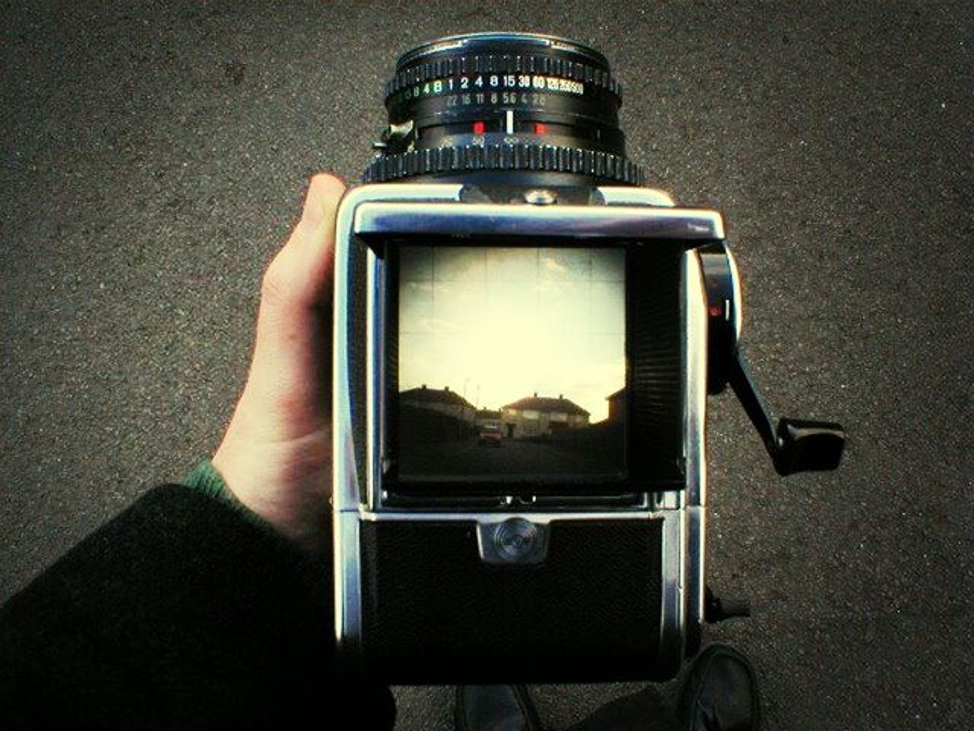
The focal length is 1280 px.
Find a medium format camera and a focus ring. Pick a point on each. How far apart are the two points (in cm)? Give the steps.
Medium format camera: pixel (530, 381), depth: about 33.4 cm
Focus ring: pixel (504, 162), depth: about 35.1 cm
Difference in the image plane: about 6.0 cm
Depth difference = 35.1 - 33.4 = 1.7 cm
Total distance = sqrt(difference in the image plane^2 + depth difference^2) = sqrt(6.0^2 + 1.7^2) = 6.2 cm
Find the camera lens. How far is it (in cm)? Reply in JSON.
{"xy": [502, 113], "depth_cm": 36.9}
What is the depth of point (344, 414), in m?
0.34
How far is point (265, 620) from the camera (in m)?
0.38
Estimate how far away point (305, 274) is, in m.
0.38
